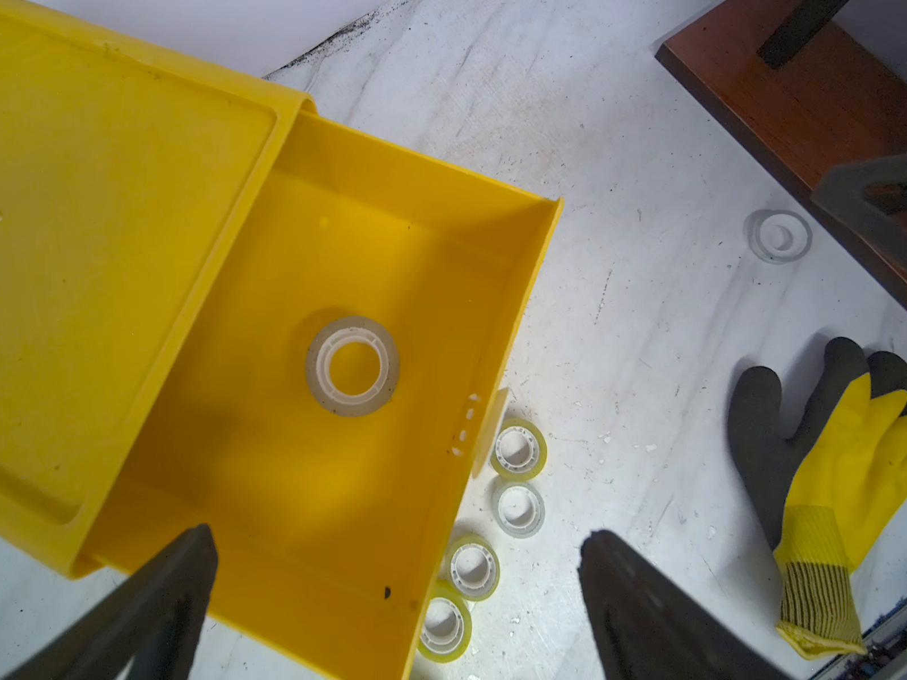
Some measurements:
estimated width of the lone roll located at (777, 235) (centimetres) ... 5.8
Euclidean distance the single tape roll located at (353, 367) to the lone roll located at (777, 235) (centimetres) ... 42.7
